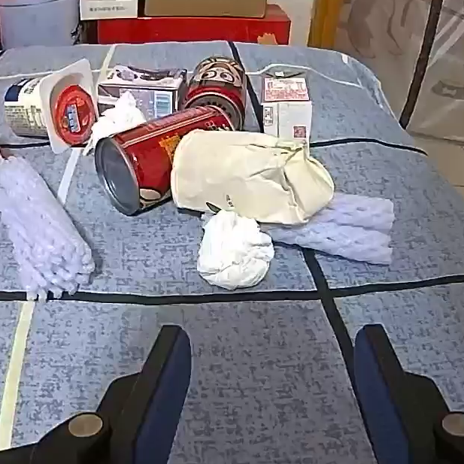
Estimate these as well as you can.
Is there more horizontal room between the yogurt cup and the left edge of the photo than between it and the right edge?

no

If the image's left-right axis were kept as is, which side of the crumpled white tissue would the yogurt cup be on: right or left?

left

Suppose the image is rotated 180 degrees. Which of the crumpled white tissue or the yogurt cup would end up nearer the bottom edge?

the yogurt cup

